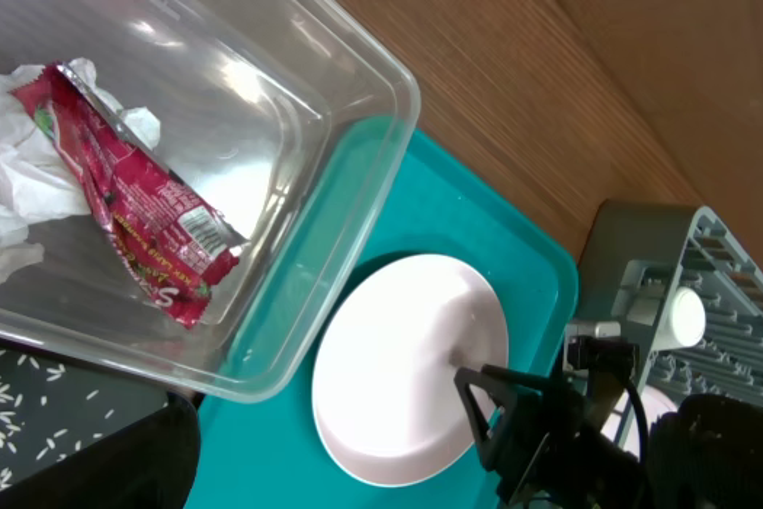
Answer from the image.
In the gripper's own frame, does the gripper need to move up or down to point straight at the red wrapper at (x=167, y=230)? The gripper should go down.
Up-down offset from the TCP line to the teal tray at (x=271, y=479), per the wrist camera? Offset is 211 millimetres down.
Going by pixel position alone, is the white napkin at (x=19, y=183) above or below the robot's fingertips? In the picture, the white napkin at (x=19, y=183) is above the robot's fingertips.
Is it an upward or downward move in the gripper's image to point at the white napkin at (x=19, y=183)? Shift up, then it points at the white napkin.
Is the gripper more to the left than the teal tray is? no
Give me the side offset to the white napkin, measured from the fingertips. From here, 186 millimetres to the left.
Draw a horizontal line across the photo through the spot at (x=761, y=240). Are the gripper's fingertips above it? No.
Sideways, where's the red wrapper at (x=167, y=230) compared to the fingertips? Should be 143 millimetres to the left.
